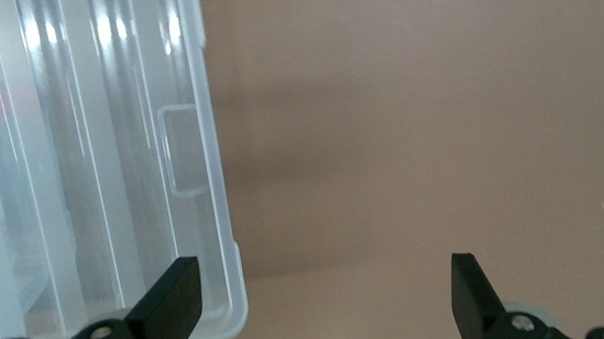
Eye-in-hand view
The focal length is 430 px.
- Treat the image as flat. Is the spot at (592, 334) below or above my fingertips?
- below
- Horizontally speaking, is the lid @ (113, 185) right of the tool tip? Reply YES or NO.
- NO
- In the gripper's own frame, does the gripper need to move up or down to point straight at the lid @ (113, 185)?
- down
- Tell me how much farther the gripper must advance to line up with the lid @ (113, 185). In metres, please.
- 0.327 m
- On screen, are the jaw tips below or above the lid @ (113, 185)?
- below
